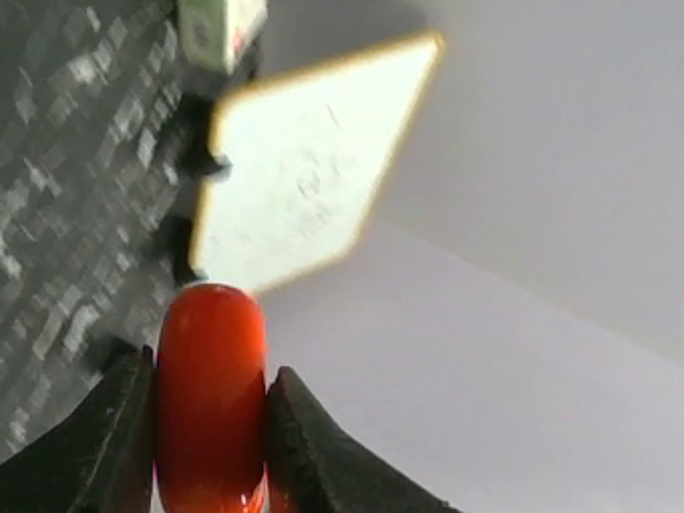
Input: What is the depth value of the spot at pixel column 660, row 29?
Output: About 55.3 cm
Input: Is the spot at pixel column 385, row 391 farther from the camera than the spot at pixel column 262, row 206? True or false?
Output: True
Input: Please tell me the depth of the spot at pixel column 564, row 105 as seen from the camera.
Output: About 65.3 cm
